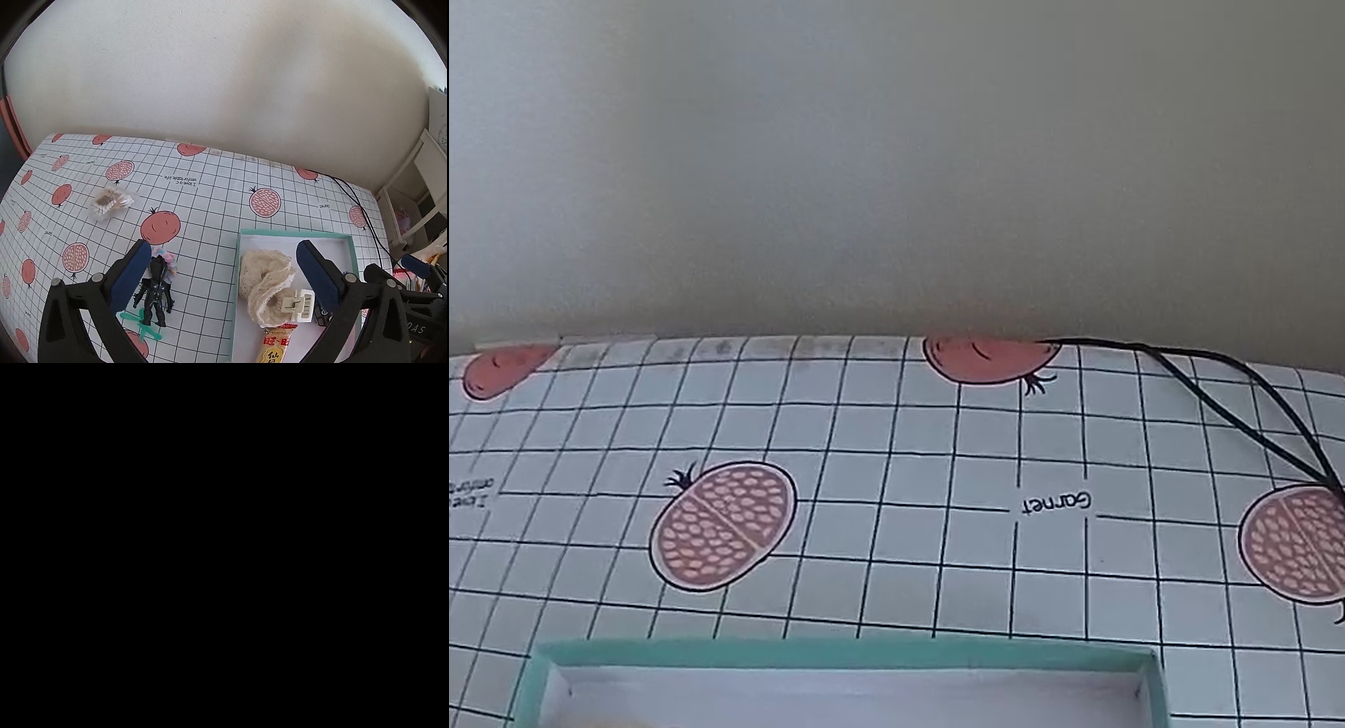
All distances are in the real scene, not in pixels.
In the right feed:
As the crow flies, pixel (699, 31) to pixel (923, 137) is 129 mm.
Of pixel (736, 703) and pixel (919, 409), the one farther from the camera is pixel (919, 409).
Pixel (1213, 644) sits 260 mm from the camera.
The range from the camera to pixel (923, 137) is 389 mm.
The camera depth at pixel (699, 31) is 363 mm.
